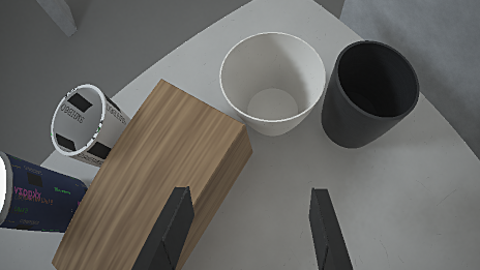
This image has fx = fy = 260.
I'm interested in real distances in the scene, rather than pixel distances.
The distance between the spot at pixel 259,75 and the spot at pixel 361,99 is 4.5 inches.
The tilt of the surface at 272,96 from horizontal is 0 deg.
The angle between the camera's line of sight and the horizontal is 70 deg.
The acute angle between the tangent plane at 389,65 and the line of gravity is 1 deg.
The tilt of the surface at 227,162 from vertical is 1 deg.
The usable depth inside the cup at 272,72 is 2.9 inches.
